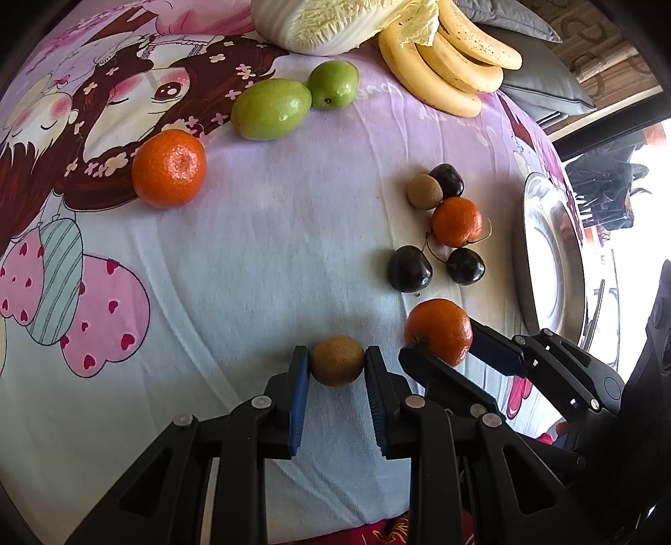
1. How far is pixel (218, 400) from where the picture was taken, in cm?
The camera is 11.1 centimetres from pixel (218, 400).
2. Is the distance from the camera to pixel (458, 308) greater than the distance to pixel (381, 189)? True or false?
False
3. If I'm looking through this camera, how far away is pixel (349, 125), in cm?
16.0 centimetres or so.
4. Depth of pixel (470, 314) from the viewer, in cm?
The camera is 17.7 centimetres from pixel (470, 314).
